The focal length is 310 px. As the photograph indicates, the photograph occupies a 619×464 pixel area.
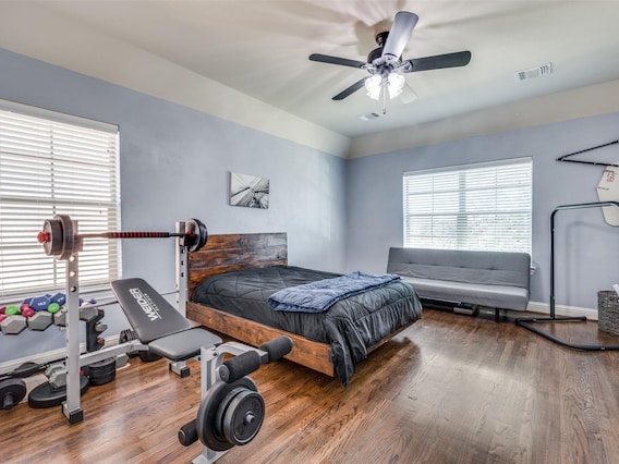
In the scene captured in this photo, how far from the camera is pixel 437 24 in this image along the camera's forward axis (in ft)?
8.13

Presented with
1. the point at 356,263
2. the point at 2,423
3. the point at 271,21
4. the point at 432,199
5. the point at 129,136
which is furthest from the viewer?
the point at 356,263

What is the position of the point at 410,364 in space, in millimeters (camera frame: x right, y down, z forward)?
(881, 1155, 2625)

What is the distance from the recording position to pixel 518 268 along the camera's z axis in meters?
3.98

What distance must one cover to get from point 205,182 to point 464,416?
3499 mm

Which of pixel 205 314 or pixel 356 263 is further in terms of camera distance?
pixel 356 263

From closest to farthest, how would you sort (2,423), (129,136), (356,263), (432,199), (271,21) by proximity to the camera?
(2,423) < (271,21) < (129,136) < (432,199) < (356,263)

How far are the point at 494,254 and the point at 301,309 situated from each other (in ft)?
10.7

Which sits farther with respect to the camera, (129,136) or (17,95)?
(129,136)

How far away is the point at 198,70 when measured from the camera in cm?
335

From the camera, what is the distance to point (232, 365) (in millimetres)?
1266

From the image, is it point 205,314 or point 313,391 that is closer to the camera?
point 313,391

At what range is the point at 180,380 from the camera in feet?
8.05

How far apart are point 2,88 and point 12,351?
209 centimetres

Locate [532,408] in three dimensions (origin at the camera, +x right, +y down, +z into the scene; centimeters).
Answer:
(145, 116, 193)

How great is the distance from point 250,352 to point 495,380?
6.72ft

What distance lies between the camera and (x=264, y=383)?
2.35 meters

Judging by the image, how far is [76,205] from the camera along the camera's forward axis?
2.90 metres

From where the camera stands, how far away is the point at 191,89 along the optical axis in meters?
3.52

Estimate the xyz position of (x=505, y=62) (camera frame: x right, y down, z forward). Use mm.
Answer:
(2007, -1735, 3046)

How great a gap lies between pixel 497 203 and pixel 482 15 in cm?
281

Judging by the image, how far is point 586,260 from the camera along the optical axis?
146 inches

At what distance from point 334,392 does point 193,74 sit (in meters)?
3.45
